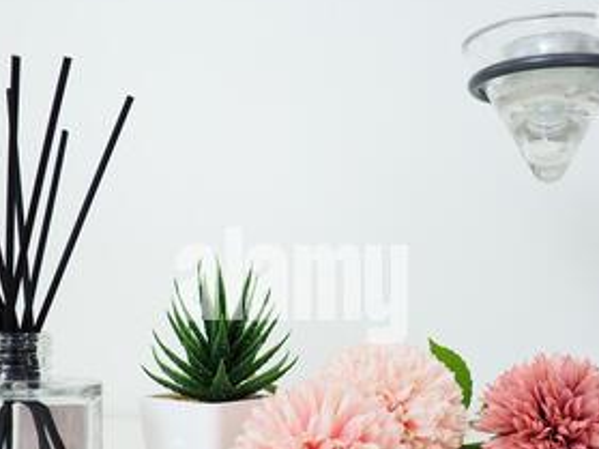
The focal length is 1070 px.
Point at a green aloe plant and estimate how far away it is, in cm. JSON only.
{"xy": [222, 344], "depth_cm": 57.9}
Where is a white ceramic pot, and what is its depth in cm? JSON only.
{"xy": [192, 443], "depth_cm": 56.5}
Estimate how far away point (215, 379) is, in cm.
56.8
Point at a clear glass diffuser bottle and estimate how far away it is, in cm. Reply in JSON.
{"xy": [13, 443], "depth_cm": 51.0}
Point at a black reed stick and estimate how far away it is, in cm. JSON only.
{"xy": [7, 263], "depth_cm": 51.9}
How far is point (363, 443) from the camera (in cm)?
46.8
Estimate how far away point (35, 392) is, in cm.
51.1
